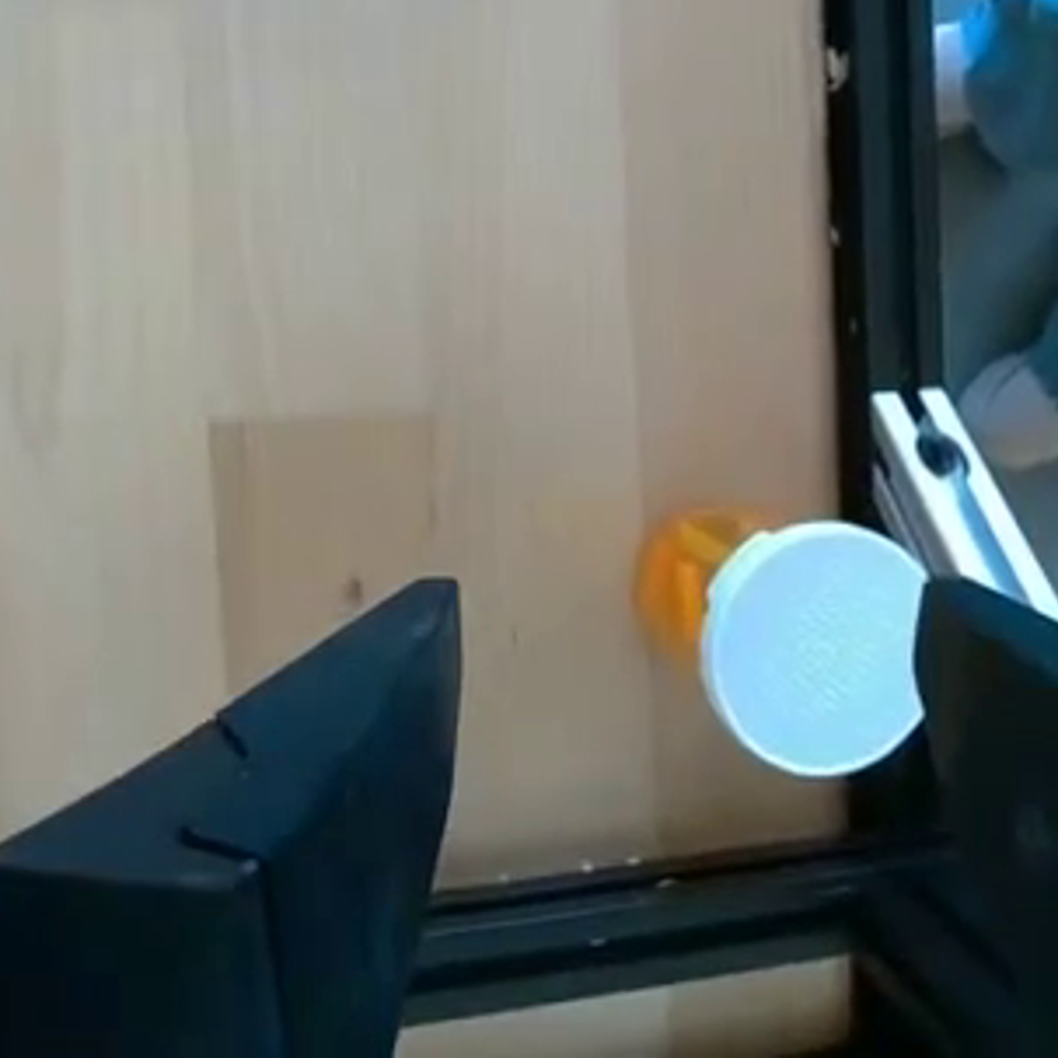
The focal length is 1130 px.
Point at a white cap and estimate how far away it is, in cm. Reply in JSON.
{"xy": [815, 591], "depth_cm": 20.1}
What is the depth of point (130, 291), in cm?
23.7
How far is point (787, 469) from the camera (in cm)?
27.3
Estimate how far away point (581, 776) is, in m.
0.266
